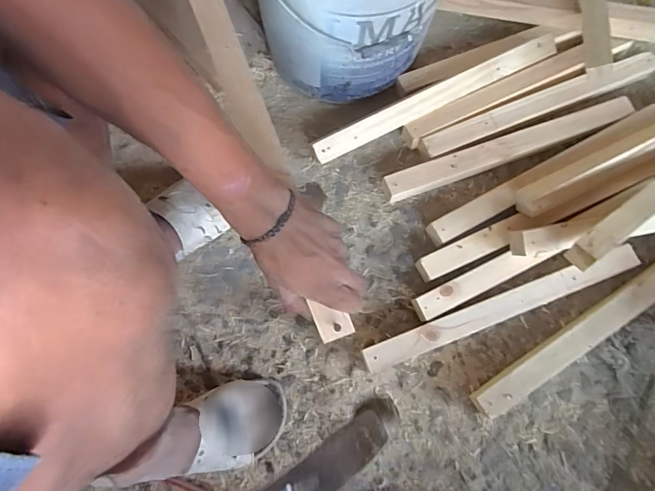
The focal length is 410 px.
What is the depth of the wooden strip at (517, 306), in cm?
60.7
